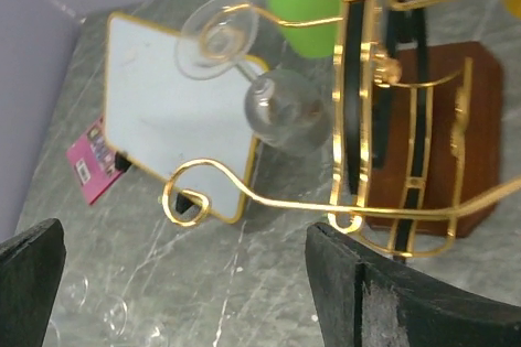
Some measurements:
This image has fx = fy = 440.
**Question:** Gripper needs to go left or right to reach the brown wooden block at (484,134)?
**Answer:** right

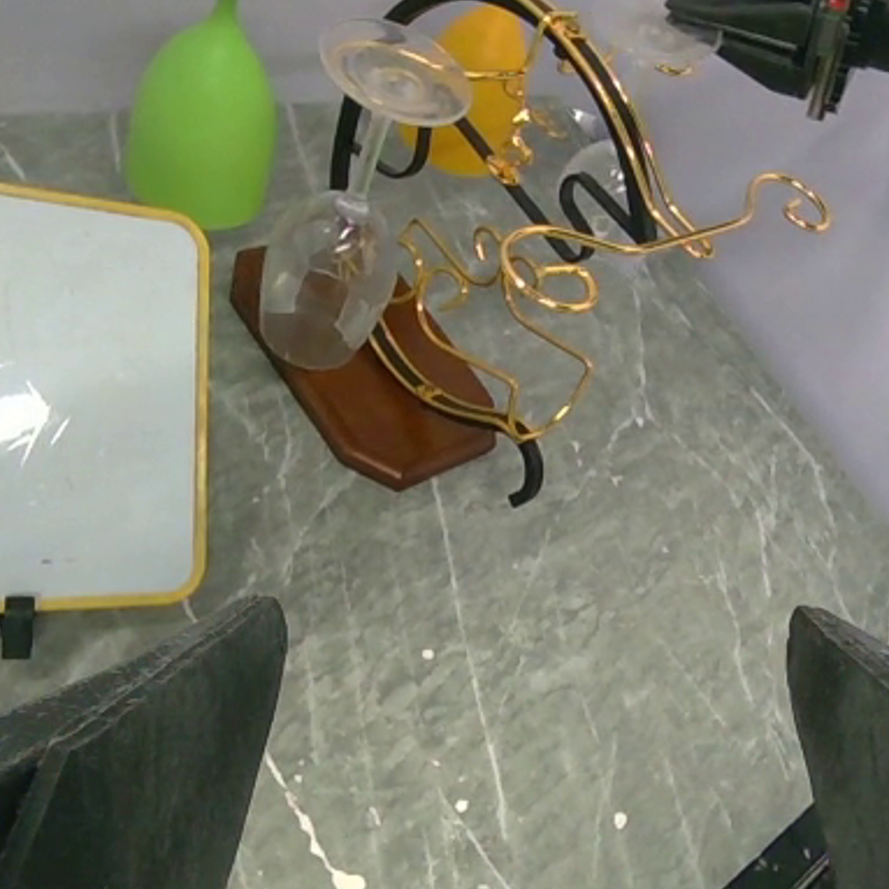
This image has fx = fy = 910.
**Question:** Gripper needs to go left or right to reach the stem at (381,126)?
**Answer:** left

